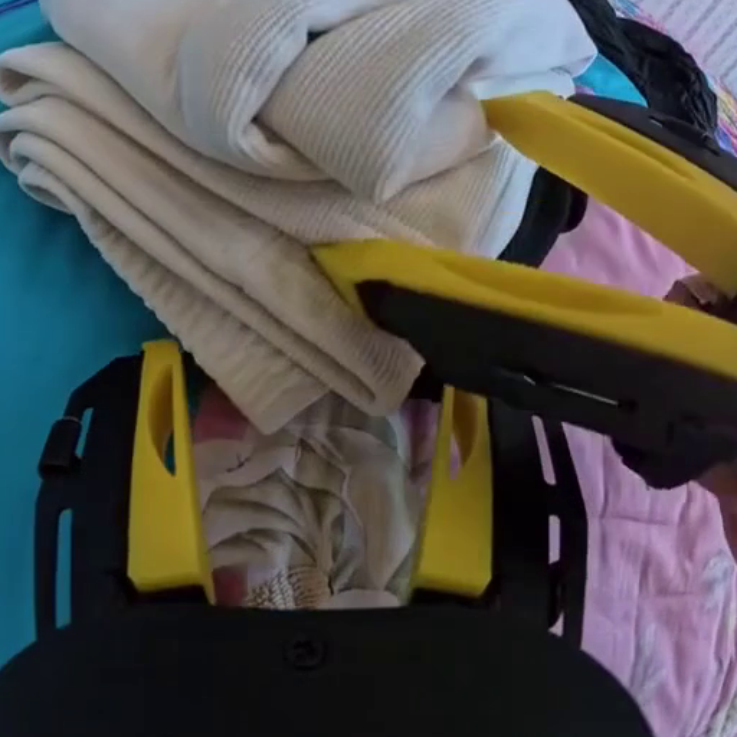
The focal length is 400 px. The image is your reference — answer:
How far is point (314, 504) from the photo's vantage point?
0.527 ft

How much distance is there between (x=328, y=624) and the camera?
5.2 cm

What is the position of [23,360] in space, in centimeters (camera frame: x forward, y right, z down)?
(13.8, -15.2, 0.0)

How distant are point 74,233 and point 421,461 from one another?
20.2 cm

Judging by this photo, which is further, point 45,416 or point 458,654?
point 45,416

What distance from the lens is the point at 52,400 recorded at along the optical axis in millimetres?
139

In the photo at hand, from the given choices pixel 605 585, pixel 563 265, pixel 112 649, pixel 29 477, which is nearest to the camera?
pixel 112 649

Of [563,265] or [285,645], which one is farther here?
[563,265]

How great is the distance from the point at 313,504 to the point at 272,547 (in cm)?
2.4

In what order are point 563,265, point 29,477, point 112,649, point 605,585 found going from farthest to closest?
point 563,265, point 605,585, point 29,477, point 112,649

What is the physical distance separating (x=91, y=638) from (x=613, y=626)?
25.5 cm

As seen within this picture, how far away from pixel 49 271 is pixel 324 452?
15.7cm

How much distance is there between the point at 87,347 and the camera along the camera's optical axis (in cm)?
15.0

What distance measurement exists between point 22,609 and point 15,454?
6.8 centimetres

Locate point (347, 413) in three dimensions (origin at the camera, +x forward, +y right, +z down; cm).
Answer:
(17.7, -0.9, 2.0)

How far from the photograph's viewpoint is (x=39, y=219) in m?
0.153

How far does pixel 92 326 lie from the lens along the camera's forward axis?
6.03 inches

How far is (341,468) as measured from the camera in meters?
0.170

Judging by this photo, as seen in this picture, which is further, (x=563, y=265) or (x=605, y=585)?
(x=563, y=265)

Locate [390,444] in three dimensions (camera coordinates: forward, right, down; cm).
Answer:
(18.1, 1.0, 3.4)

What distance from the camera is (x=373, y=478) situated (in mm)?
173

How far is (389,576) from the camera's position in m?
0.159
